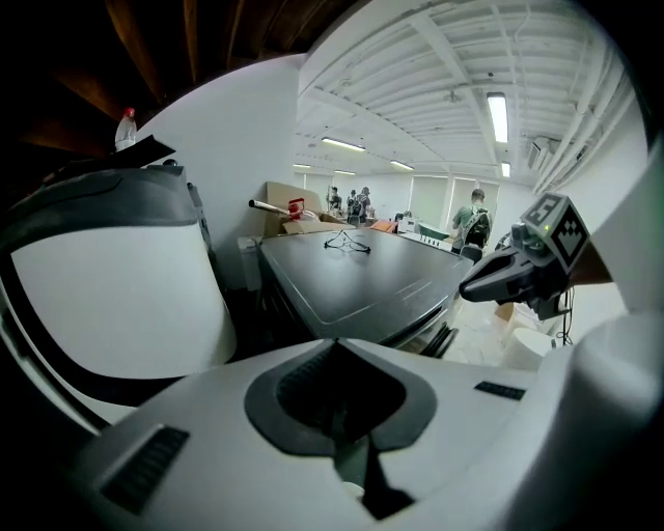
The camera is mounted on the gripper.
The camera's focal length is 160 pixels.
The picture puts the surface at (325,214) at a depth of 1.54 m.
The camera sees the surface at (424,207) at a depth of 5.41 m.
The estimated depth of the surface at (281,184) from the camera is 1.36 m.
The direct distance between the surface at (281,184) and the surface at (259,198) works out to 0.25 m.
The distance from the camera to the surface at (323,120) is 2.67 m.
The z-distance from the camera to the surface at (259,198) is 1.32 m.
